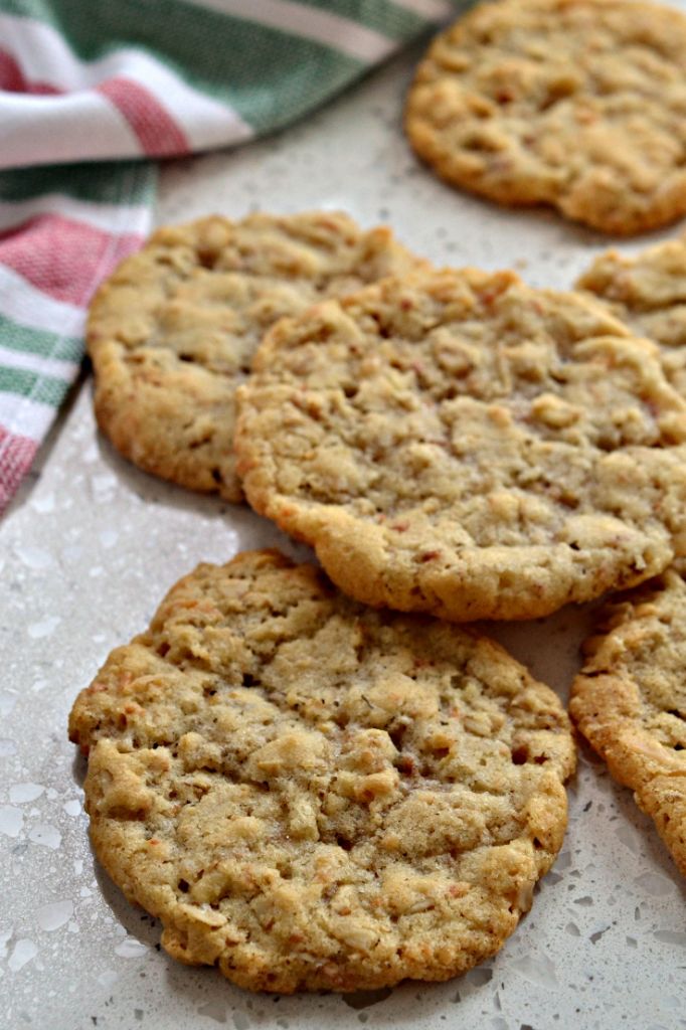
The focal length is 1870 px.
I'm wondering whether the cookie with cracked surface at (322, 782) is less wide than 1 inch. (yes/no)
=> No
If I'm looking through this camera, how far away is the cookie with cracked surface at (322, 782), in inches? Just the number.
=> 11.9
